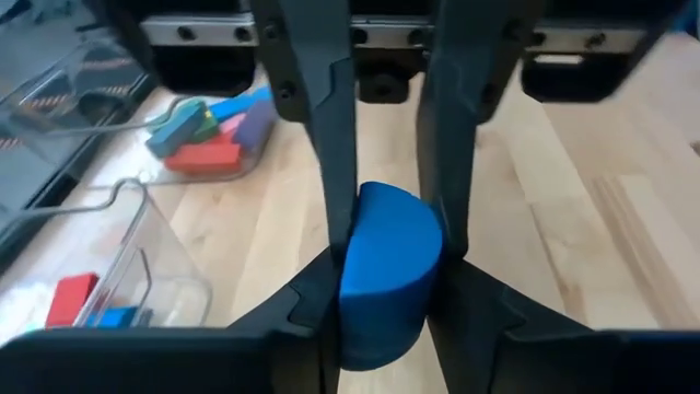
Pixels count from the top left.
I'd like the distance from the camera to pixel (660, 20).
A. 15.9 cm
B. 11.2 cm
B. 11.2 cm

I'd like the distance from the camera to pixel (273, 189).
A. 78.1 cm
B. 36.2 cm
B. 36.2 cm

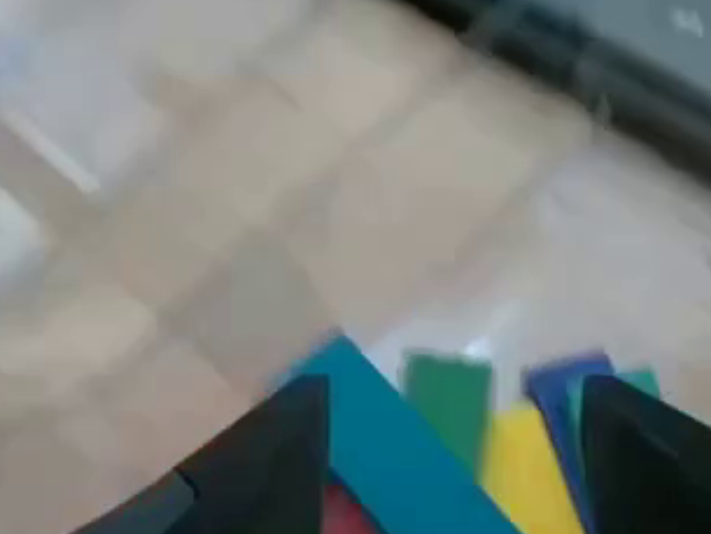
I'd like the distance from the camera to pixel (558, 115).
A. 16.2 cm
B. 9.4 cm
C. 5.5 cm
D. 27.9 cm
D. 27.9 cm

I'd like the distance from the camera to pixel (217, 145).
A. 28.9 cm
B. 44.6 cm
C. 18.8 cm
A. 28.9 cm

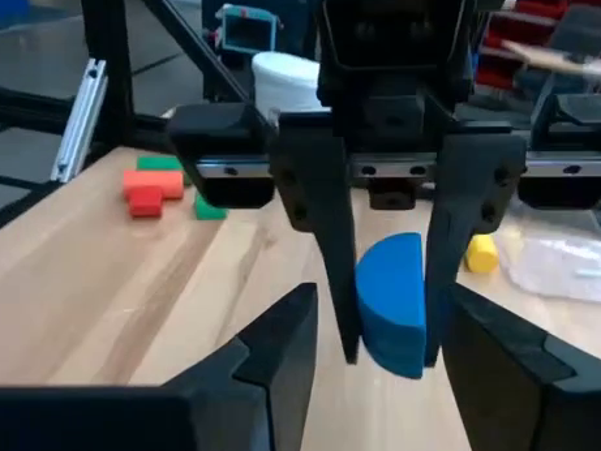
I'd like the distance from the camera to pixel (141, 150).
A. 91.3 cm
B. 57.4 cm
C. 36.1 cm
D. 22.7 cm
B. 57.4 cm

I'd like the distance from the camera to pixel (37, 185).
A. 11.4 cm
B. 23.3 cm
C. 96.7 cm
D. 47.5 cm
D. 47.5 cm

